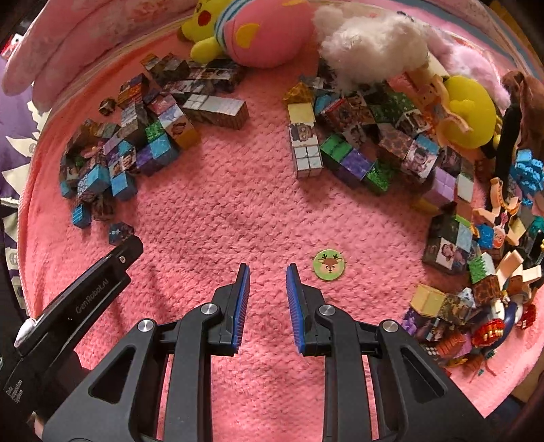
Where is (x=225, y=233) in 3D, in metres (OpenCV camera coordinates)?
(-0.035, 0.012, 0.168)

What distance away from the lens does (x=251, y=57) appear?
15.8 cm

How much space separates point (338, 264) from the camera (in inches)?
5.84

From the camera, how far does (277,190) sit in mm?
167

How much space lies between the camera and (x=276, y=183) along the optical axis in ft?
0.55

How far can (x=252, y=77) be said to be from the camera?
7.39 inches

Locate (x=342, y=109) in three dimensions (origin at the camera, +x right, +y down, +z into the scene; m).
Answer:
(0.056, -0.083, 0.138)

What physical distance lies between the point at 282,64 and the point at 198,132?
0.11m

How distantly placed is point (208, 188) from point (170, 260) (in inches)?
2.86

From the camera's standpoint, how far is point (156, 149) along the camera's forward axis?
0.17m

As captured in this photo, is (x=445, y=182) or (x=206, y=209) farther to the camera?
(x=206, y=209)

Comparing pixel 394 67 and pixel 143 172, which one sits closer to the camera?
pixel 394 67

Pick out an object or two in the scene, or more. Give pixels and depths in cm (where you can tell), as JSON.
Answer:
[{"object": "white fluffy toy", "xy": [370, 44]}, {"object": "round green deer sticker", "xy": [328, 265], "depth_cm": 15.0}]

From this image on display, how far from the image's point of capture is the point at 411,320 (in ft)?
0.41

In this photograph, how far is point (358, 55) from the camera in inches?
3.97

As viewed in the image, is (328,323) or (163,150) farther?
(163,150)

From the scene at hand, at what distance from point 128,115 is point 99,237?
5.51 inches

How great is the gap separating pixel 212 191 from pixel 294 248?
0.08 metres
